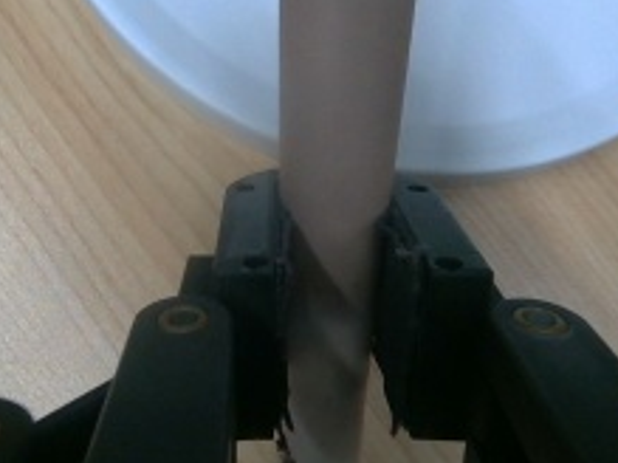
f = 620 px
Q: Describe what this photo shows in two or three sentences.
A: A black two-fingered gripper is closed around a smooth, brownish cylinder. Below it is a light wood-grain surface, and part of a round white object, possibly a plate, shows at the top.
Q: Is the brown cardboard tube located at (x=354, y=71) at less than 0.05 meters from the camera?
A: no
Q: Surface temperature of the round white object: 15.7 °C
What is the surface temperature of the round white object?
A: 15.7 °C
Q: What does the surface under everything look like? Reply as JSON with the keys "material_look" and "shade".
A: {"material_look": "wood grain", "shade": "light brown"}
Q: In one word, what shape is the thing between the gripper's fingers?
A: Cylinder
